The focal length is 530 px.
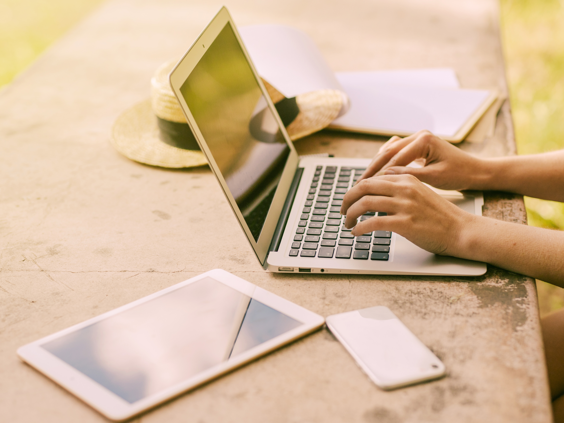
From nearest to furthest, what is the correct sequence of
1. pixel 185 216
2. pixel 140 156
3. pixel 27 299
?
pixel 27 299 → pixel 185 216 → pixel 140 156

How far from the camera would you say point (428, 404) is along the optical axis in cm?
58

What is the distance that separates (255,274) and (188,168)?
42cm

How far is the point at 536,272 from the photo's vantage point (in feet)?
2.48

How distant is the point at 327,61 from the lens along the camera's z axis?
163 cm

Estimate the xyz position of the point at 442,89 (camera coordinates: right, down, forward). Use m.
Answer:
(0.40, -0.31, 1.34)

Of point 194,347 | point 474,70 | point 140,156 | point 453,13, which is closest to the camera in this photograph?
point 194,347

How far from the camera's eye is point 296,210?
93 cm

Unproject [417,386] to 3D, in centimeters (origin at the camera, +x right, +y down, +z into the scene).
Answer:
(15, 20, 61)

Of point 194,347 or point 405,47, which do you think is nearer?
point 194,347

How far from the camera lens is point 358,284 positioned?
0.78 m

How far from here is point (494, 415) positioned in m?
0.57

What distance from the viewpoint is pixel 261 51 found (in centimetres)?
132

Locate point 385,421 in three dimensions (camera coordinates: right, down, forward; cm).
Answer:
(11, 22, 57)

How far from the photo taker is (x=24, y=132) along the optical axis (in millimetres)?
1341

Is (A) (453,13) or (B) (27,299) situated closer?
(B) (27,299)

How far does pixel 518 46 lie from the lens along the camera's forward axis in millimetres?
3169

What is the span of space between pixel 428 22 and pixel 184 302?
153 centimetres

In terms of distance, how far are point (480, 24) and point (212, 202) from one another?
1.32 metres

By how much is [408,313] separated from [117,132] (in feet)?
2.85

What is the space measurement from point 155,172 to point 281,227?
40cm

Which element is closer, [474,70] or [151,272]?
[151,272]

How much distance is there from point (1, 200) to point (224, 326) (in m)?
0.64
